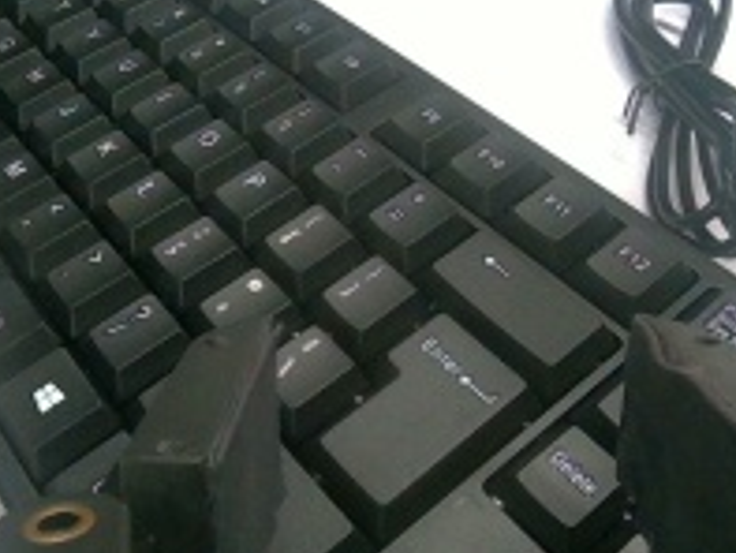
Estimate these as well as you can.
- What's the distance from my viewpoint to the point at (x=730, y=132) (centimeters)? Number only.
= 17.4
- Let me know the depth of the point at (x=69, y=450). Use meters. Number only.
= 0.139
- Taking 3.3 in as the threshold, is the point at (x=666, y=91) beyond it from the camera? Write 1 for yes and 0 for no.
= 1
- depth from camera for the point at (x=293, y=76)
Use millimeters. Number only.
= 204
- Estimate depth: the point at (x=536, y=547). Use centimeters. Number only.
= 12.3
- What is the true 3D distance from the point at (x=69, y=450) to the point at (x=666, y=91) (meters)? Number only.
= 0.160
